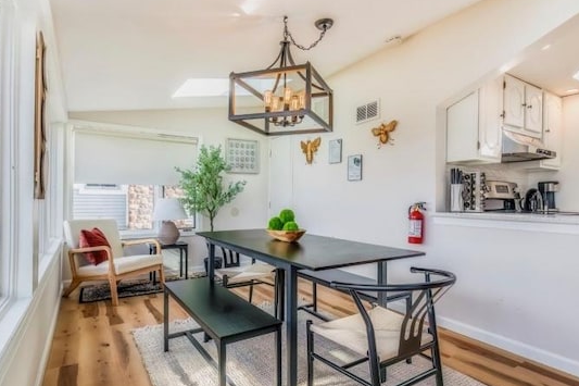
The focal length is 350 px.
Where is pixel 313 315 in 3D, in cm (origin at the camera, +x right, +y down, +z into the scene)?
(22, 109, 303)

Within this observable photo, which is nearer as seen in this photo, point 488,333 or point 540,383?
point 540,383

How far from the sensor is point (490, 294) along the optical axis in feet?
8.46

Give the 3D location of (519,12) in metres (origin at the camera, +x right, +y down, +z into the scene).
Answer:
(1.66, -1.29, 2.47)

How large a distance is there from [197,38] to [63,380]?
249cm

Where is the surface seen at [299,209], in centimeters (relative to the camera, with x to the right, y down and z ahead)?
(14, 23, 484)

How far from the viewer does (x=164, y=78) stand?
11.7 ft

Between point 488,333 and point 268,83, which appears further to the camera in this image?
point 268,83

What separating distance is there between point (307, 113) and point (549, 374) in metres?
2.25

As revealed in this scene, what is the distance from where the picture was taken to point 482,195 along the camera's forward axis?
3396mm

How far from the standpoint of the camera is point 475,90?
2.96m

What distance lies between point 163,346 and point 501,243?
262cm

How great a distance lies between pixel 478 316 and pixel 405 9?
249cm

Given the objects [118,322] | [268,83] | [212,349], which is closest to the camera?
[212,349]

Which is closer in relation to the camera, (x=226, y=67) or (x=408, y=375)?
(x=408, y=375)

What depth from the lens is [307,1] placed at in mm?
2444

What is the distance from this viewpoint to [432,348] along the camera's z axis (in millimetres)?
1628

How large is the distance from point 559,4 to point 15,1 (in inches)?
122

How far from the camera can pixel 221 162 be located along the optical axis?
4.80 metres

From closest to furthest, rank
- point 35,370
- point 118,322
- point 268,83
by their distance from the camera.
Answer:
point 35,370 < point 118,322 < point 268,83

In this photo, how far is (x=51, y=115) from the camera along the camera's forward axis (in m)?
3.80

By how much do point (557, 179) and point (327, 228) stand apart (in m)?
2.82

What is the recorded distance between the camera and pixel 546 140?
12.1 ft
